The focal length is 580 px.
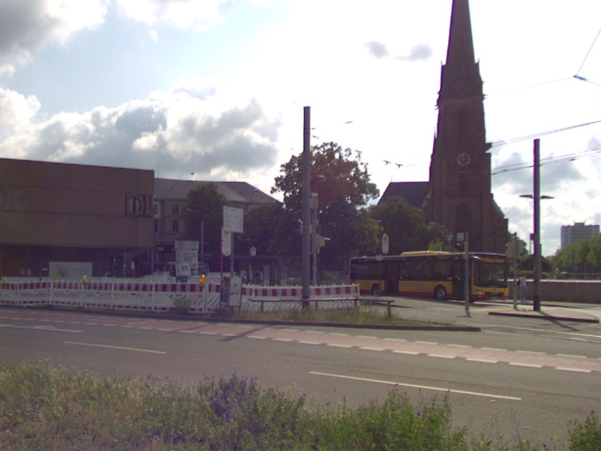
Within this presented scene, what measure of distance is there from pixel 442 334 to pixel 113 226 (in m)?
23.2

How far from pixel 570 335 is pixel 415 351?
7.08m

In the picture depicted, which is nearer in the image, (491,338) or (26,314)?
(491,338)

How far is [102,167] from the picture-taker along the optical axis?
1306 inches

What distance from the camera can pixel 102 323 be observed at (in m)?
16.7

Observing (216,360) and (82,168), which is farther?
(82,168)

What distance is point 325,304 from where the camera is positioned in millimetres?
22536

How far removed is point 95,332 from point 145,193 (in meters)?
21.2

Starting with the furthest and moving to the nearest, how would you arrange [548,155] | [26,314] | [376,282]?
[376,282] > [548,155] > [26,314]

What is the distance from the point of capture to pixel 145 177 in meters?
34.4

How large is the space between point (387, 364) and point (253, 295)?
902 centimetres

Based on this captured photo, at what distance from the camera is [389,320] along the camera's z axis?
17.7 m

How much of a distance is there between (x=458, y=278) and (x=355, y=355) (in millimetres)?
24254

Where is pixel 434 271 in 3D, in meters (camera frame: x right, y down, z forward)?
(8.05, 2.74, 37.06)

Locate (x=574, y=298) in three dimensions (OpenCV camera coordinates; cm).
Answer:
(1701, 451, 3941)

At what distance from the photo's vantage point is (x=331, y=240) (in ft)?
76.8

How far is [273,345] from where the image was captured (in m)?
12.2

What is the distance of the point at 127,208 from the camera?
33723 mm

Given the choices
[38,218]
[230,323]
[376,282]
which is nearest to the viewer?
[230,323]

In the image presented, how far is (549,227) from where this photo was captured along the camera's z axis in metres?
26.0

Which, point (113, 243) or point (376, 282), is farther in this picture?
point (376, 282)

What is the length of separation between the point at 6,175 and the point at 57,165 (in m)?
2.83

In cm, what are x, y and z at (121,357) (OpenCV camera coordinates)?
(-320, 229, 1001)
